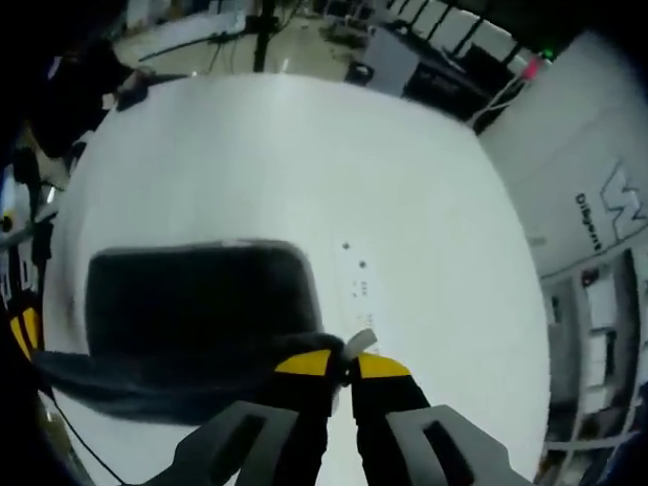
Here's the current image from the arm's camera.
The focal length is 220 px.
Camera distance of the spot at [518, 267], in cm?

41.6

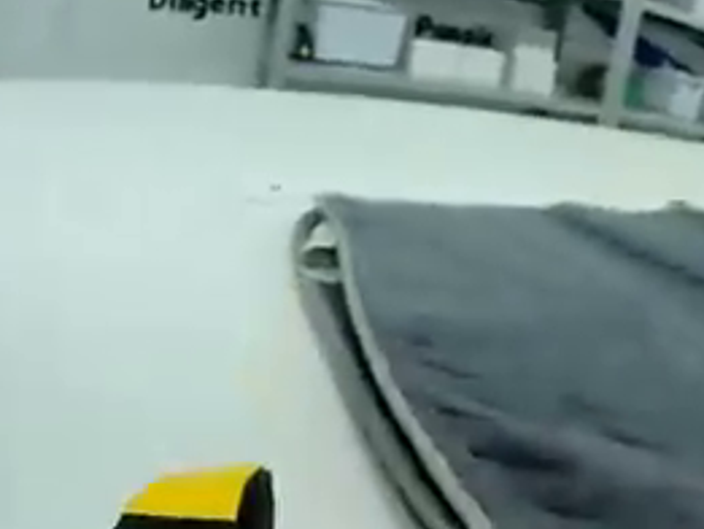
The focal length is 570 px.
Camera distance of the spot at [184, 354], in cm?

22.3

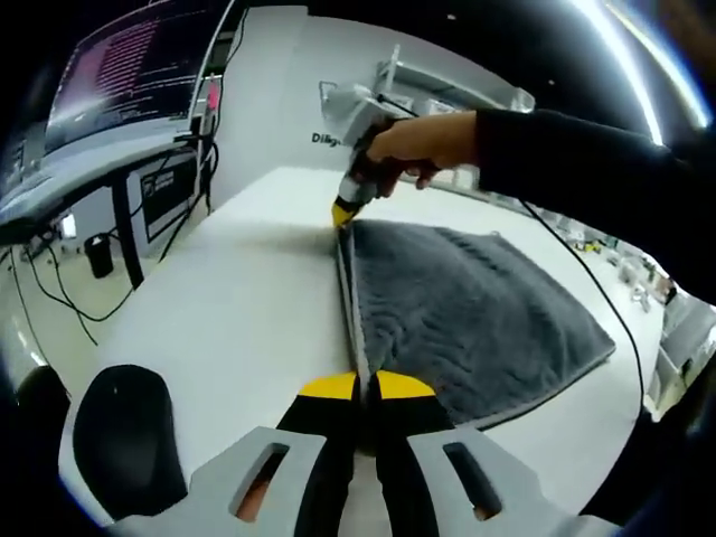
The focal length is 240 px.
Camera distance of the spot at [374, 394], in cm?

10.3

